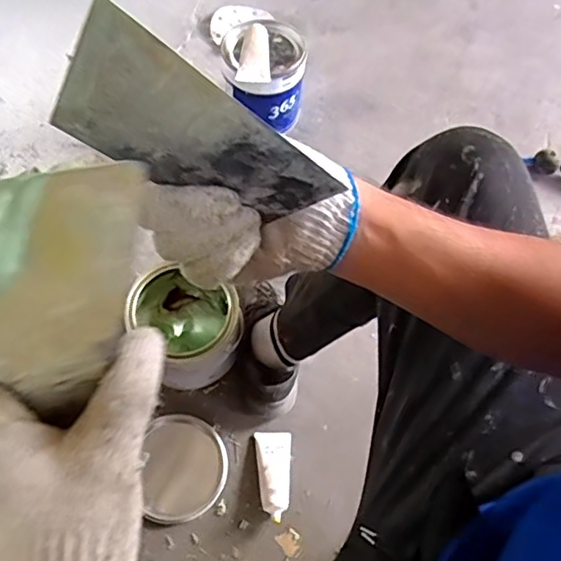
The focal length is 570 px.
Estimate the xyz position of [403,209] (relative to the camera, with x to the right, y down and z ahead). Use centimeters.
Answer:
(7.7, -4.4, 35.6)

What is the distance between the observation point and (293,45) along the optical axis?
1043mm

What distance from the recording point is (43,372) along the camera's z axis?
244 millimetres

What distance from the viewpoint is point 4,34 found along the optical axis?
1245 millimetres

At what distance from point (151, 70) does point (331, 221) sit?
0.142 meters

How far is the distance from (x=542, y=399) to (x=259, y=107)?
0.746m

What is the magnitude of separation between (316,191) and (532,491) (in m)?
0.247

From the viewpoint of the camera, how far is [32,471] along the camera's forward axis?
23.3 cm

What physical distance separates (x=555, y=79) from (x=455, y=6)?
30.6 cm

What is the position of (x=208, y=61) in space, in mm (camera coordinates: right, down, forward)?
(-152, -462, 1196)

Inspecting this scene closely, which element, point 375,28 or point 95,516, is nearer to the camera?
point 95,516

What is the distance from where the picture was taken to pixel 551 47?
1.306m

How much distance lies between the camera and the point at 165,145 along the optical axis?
25.8cm

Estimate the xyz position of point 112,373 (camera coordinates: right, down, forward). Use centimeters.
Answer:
(-7.2, 4.0, 24.3)

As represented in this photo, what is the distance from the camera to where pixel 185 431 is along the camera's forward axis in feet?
2.780

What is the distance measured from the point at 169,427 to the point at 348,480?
0.910ft

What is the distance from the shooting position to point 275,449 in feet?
2.730

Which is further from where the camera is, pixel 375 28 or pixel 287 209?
pixel 375 28

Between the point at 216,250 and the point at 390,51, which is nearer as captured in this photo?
the point at 216,250

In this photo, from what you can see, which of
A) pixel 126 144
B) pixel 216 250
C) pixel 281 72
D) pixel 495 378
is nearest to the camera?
pixel 126 144

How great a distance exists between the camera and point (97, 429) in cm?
24.0

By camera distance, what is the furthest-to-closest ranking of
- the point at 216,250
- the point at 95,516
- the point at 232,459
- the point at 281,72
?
the point at 281,72 → the point at 232,459 → the point at 216,250 → the point at 95,516

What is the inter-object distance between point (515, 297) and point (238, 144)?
0.694 ft
